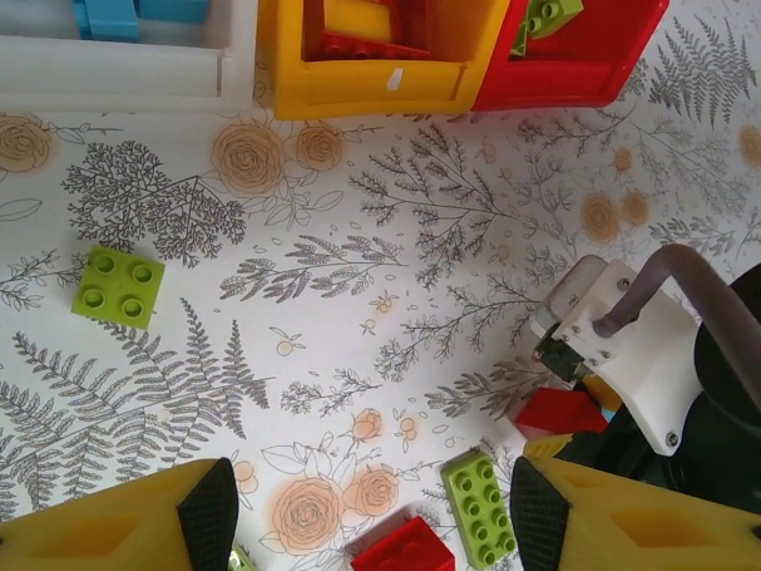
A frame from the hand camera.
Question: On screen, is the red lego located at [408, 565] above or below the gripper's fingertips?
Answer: Below.

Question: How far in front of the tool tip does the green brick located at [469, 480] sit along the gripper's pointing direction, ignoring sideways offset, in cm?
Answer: 14.6

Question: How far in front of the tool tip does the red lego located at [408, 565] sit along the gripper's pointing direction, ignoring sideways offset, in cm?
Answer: 10.2

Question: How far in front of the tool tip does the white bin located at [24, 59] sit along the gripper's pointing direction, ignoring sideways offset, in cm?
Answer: 14.1

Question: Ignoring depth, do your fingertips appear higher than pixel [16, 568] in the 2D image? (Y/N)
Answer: Y.

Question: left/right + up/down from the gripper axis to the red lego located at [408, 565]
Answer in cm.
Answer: 2.1 to the right and 16.7 down

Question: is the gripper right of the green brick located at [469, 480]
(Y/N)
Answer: N.

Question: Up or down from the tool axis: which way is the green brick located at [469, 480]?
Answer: down

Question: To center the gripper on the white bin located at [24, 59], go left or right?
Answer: left

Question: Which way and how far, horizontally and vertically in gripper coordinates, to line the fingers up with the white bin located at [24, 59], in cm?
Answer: 13.5 to the left and 7.5 up

